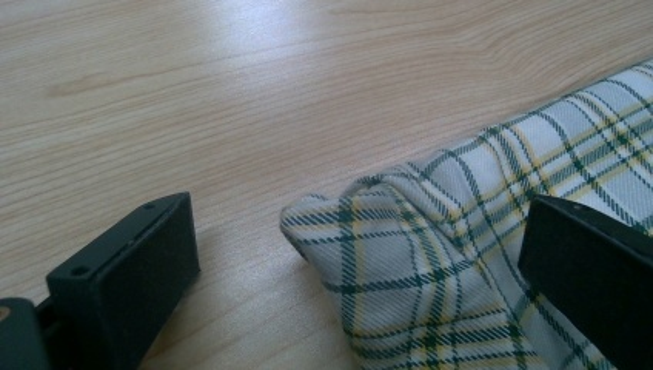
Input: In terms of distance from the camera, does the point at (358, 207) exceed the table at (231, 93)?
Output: no
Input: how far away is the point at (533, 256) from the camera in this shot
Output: about 0.080 meters
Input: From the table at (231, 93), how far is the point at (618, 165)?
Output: about 0.135 meters
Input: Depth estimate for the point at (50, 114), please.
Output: about 0.119 meters
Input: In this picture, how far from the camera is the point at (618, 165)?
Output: about 0.108 meters
